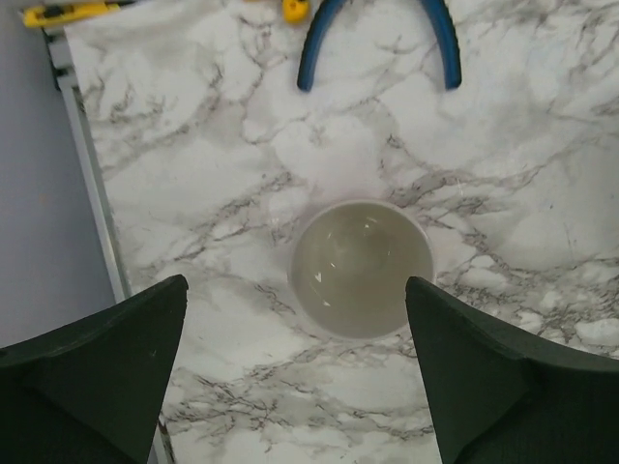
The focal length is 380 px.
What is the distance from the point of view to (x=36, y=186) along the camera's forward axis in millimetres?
320

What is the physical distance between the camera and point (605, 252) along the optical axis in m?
0.29

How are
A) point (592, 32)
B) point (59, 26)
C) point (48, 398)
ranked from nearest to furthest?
1. point (48, 398)
2. point (592, 32)
3. point (59, 26)

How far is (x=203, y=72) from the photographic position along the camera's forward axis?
30.9 cm

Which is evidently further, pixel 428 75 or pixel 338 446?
pixel 338 446

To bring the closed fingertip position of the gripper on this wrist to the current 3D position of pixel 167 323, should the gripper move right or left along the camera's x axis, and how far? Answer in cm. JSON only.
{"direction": "left", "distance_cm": 4.3}

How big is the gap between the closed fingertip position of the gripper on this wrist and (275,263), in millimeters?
174

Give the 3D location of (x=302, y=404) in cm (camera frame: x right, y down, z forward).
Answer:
(-0.9, 14.8, 33.4)

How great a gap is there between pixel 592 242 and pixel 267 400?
0.30 meters

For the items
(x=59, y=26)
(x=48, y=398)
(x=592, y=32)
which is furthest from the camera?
(x=59, y=26)

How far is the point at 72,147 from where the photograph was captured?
14.36 inches

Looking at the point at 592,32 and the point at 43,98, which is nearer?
the point at 592,32

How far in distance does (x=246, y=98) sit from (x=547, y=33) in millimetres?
234

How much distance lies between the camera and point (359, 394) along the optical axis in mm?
327

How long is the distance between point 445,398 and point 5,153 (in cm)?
35.8

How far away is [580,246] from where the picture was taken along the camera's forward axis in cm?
29.3

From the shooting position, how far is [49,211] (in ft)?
1.08

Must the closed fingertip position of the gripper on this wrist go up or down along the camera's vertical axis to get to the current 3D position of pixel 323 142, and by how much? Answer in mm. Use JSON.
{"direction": "up", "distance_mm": 95}

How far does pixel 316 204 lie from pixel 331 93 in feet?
0.29

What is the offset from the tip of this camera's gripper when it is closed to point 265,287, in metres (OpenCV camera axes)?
(-0.034, 0.025, 0.176)

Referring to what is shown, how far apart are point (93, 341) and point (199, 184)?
249 millimetres

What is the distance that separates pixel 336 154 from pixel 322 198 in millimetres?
37

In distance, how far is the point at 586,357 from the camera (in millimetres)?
74

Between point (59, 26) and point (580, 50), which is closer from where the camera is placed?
point (580, 50)

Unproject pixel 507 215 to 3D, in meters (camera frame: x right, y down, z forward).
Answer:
(0.153, -0.017, 0.297)

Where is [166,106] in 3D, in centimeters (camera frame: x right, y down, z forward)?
(-12.2, -10.9, 31.6)

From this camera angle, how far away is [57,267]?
32.5 cm
